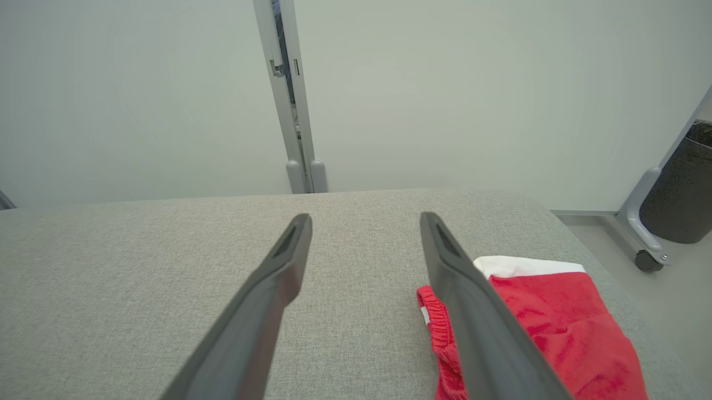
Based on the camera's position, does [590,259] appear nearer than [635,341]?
No

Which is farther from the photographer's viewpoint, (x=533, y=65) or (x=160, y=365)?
(x=533, y=65)

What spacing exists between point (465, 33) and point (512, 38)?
0.347 ft

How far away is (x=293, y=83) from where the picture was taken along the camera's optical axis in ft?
2.168

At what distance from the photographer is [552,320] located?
0.749 feet

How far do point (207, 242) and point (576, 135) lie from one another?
888 millimetres

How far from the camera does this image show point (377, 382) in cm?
22.4

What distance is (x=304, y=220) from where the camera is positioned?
0.336 ft

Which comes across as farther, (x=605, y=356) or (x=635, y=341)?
(x=635, y=341)

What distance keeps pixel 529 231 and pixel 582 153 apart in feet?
1.860

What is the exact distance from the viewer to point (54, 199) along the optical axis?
0.845 meters

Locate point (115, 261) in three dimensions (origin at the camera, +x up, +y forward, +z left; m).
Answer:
(-0.078, 0.332, 0.298)

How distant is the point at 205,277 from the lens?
1.008 ft

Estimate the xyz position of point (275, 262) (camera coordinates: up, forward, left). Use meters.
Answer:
(-0.020, 0.084, 0.025)

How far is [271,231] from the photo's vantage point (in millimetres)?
369

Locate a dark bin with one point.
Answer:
(681, 206)

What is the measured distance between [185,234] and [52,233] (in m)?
0.219

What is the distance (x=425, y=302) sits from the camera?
24.4cm
